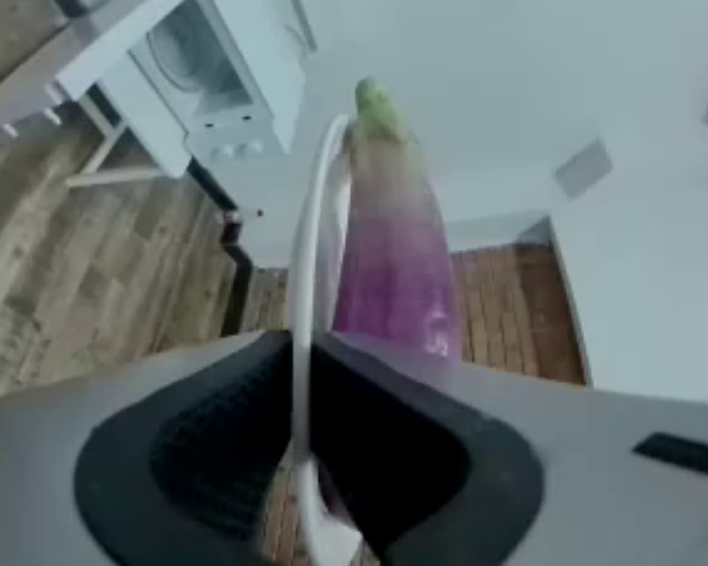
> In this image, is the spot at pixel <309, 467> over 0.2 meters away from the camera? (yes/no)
No.
